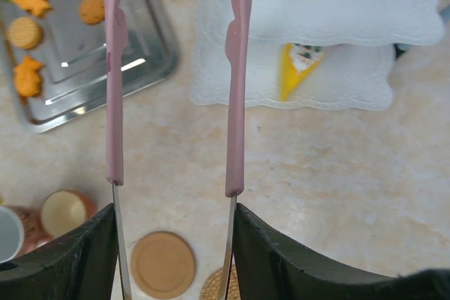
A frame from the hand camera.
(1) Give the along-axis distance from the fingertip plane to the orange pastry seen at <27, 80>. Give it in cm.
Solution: That'd be 30.0 cm.
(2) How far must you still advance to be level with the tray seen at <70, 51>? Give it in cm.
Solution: Estimated 34.1 cm.
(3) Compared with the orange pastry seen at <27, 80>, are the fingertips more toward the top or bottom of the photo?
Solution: The fingertips are nearer the bottom of the photo than the orange pastry seen at <27, 80>.
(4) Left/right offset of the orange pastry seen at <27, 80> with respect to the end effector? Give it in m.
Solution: I'd say 0.229 m left.
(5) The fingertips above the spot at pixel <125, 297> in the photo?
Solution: Yep.
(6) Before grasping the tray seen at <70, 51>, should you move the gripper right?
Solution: nope
